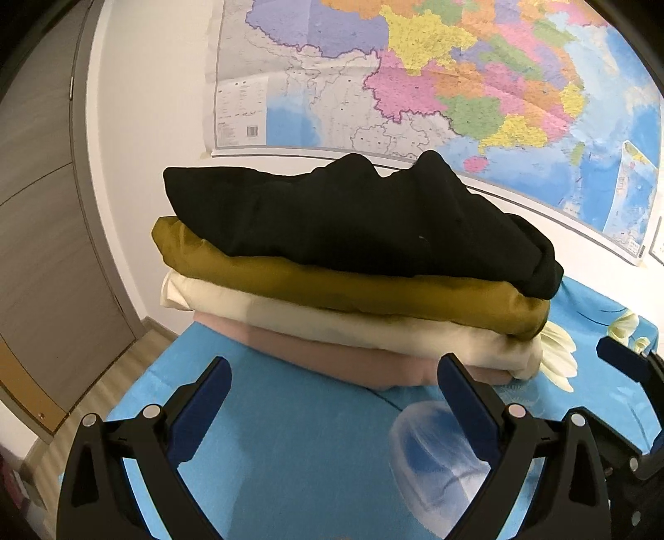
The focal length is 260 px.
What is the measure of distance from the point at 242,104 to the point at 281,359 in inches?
17.84

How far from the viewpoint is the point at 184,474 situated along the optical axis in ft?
0.435

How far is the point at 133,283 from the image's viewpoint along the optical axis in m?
0.998

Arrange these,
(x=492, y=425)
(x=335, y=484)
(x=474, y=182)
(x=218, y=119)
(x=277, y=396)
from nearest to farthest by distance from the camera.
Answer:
1. (x=492, y=425)
2. (x=335, y=484)
3. (x=277, y=396)
4. (x=474, y=182)
5. (x=218, y=119)

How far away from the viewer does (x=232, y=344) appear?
9.63 inches

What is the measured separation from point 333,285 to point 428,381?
12.4cm

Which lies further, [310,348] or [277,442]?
[310,348]

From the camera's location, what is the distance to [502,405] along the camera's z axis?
6.7 cm

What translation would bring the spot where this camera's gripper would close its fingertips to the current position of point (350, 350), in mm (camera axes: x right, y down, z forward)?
(16, 20, 79)

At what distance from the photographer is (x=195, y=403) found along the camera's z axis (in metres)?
0.075

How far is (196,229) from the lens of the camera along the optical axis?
25.1 centimetres

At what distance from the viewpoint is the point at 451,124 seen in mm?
287

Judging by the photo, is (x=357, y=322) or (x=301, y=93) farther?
(x=301, y=93)

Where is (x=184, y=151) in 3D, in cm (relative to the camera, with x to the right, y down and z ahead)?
(-35.7, -32.0, 47.9)

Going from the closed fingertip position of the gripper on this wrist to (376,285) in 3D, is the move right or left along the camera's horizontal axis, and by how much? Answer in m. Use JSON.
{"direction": "right", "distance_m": 0.033}

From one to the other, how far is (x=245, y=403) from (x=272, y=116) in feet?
1.446

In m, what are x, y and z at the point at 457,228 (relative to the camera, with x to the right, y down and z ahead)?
(0.095, -0.043, 0.175)

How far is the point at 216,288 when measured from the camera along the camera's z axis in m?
0.245

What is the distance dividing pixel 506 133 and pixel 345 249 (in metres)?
0.318

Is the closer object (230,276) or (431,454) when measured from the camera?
(431,454)

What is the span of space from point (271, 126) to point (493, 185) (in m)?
0.385

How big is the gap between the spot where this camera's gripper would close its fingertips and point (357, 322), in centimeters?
7.0

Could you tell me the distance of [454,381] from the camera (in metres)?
0.093

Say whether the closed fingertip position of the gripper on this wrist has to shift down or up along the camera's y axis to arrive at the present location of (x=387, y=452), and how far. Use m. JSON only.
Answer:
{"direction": "down", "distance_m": 0.099}

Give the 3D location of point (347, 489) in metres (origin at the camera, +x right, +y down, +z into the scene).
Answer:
(0.011, 0.150, 0.143)

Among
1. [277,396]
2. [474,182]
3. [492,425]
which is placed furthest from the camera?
[474,182]

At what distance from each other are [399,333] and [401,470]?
0.368 ft
